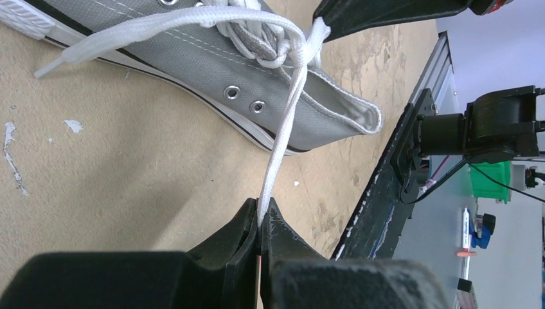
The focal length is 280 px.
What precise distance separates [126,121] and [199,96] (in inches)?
1.64

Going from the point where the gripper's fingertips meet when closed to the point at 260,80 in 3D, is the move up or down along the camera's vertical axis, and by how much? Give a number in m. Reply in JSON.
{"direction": "up", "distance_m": 0.065}

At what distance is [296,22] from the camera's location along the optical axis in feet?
0.789

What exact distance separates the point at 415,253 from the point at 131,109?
47.1 cm

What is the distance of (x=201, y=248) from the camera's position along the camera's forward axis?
8.0 centimetres

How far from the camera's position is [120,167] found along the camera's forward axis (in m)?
0.141

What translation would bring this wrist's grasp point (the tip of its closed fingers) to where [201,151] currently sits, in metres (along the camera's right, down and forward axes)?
(-0.040, -0.028, 0.026)

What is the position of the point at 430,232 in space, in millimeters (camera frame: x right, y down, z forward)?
(288, 140, 513)

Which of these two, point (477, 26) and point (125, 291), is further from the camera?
point (477, 26)

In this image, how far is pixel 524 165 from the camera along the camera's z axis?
113.8cm

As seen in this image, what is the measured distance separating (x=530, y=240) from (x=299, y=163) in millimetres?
2943

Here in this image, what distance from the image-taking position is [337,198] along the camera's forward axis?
11.45 inches

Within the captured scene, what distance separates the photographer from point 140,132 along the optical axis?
0.148m

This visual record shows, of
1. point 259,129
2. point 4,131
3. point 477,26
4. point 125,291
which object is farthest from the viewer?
point 477,26

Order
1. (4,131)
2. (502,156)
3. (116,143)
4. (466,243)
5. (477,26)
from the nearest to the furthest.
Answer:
(4,131) < (116,143) < (502,156) < (477,26) < (466,243)

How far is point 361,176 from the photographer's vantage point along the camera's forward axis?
33.0 cm

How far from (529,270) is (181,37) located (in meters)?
2.951

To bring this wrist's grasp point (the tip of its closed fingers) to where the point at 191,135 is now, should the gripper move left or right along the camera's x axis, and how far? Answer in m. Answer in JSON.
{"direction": "left", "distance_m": 0.045}

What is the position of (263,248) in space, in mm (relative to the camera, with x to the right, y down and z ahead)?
(-4, 27, 82)

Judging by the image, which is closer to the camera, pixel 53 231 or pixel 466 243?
pixel 53 231

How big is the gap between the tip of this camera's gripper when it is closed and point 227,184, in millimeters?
49

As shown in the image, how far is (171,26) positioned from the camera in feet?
0.323

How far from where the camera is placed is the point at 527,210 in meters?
2.397

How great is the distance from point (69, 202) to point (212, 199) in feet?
0.252

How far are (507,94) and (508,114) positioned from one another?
2.9 centimetres

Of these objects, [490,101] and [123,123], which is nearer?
[123,123]

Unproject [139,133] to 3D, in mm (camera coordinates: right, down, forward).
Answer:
(-74, -13, 147)
